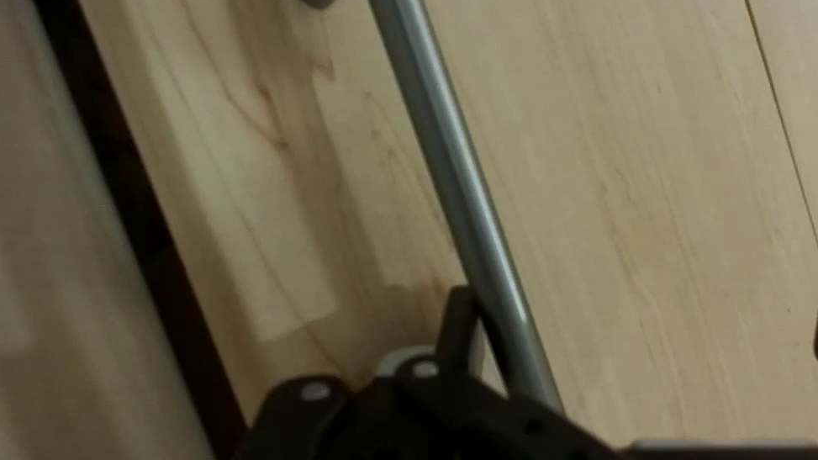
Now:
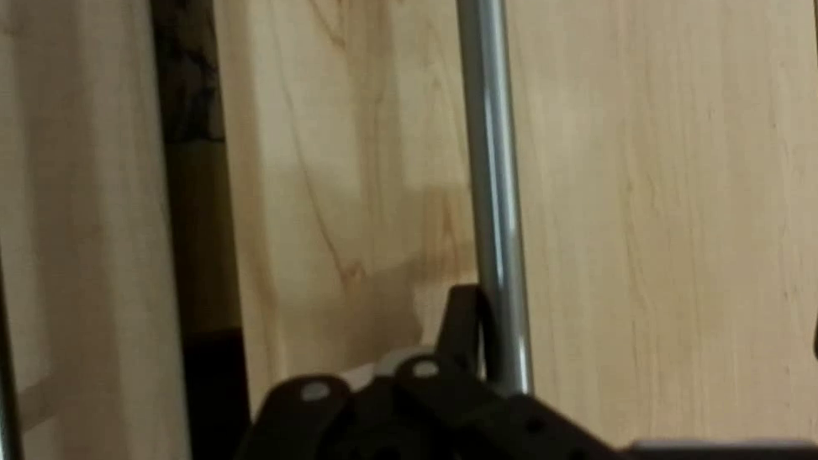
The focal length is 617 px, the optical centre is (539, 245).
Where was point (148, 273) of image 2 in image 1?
[177, 433]
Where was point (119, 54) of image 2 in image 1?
[59, 171]
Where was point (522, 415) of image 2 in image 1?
on the gripper
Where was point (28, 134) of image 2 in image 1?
out of view
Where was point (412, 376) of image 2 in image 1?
on the gripper
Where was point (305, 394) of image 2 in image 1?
on the gripper
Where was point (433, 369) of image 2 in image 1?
on the gripper
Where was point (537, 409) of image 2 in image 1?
on the gripper
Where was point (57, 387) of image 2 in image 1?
out of view
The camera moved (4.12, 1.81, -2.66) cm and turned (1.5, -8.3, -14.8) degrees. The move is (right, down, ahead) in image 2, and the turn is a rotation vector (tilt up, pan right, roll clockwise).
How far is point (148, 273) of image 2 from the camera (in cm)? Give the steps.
Same point in image 1: (177, 433)
Lens distortion: small
Corrected for the turn = (177, 433) rotated by (-1.5, 8.3, 14.8) degrees = (251, 355)
Shift in x = 251 − 148 = 103 px
Pixels from centre = 251 − 539 = -288 px
Depth = (focal length × move right − pixels from centre × move ahead) ÷ shift = (617 × 4.12 − (-288) × (-2.66)) ÷ 103 = (2542.04 − 766.08) ÷ 103 = 1775.96 ÷ 103 = 17.2 cm
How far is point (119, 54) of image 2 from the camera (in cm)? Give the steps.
Same point in image 1: (59, 171)
Lens distortion: small
Corrected for the turn = (59, 171) rotated by (-1.5, 8.3, 14.8) degrees = (218, 95)
Shift in x = 218 − 119 = 99 px
Pixels from centre = 218 − 539 = -321 px
Depth = (focal length × move right − pixels from centre × move ahead) ÷ shift = (617 × 4.12 − (-321) × (-2.66)) ÷ 99 = (2542.04 − 853.86) ÷ 99 = 1688.18 ÷ 99 = 17.1 cm
